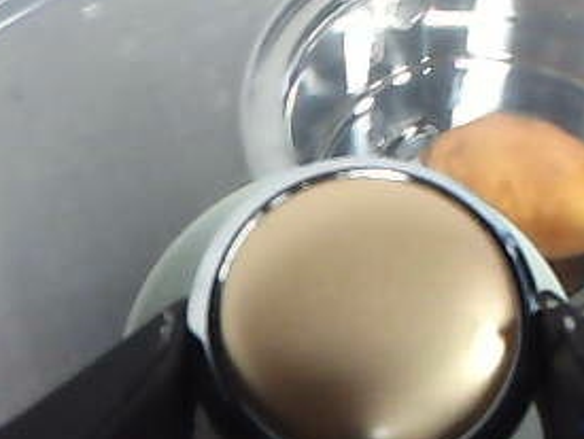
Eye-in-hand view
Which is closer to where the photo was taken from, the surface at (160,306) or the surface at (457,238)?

the surface at (457,238)

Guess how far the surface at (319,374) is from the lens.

about 110mm

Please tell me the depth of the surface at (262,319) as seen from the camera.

about 113mm

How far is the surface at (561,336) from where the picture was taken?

about 114mm

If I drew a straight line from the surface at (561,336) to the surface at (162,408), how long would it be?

about 47mm

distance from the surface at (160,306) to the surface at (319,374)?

about 45mm

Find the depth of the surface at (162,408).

about 110mm

